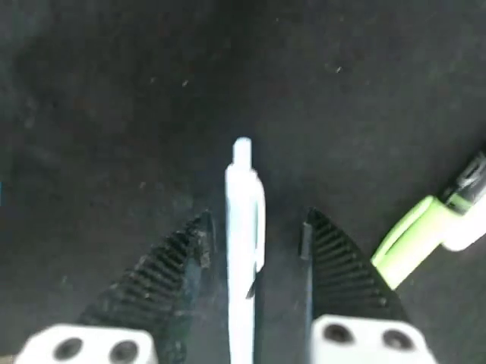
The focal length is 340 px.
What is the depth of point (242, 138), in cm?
13.0
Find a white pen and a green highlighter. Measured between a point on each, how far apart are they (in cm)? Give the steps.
White pen: at (244, 189), depth ~ 13.1 cm
Green highlighter: at (410, 236), depth ~ 14.3 cm
Offset in the image plane ~ 7.2 cm
Depth offset = 14.3 - 13.1 = 1.2 cm
Total distance = sqrt(offset in the image plane**2 + depth offset**2) = sqrt(7.2**2 + 1.2**2) = 7.3 cm
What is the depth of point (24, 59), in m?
0.12
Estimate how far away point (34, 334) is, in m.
0.19
